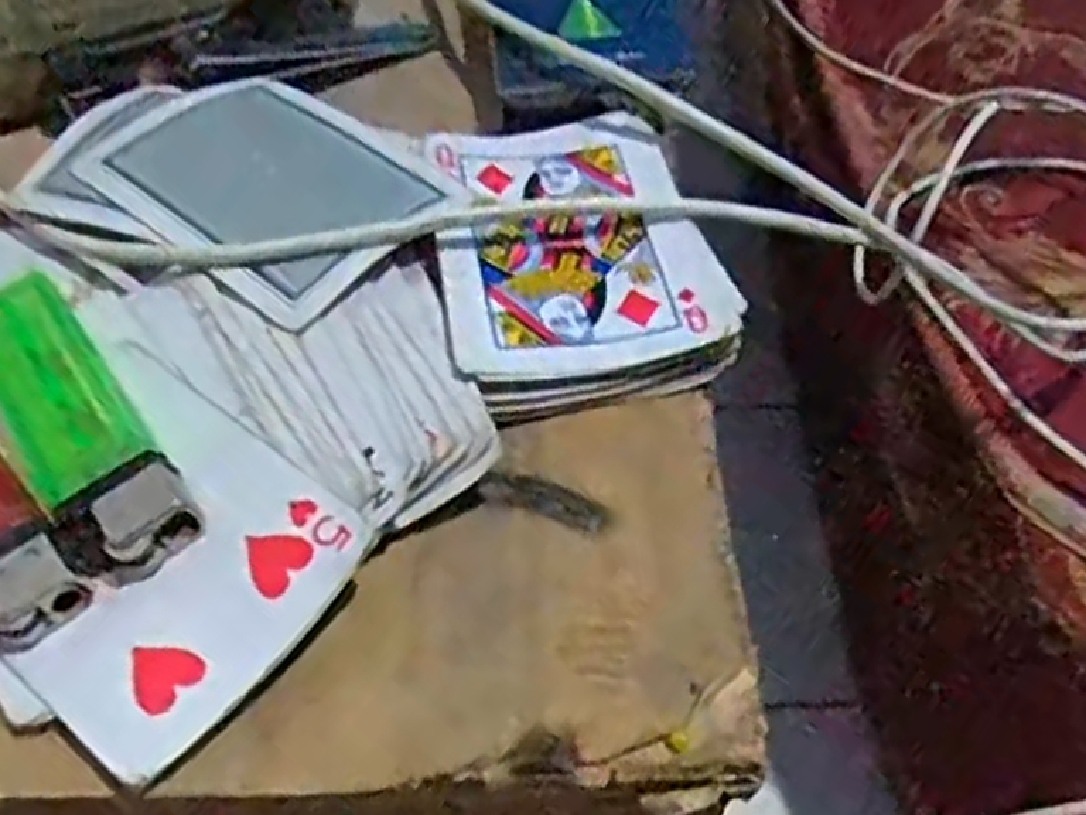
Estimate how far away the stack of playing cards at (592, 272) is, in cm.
27.2
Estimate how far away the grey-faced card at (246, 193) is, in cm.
27.7
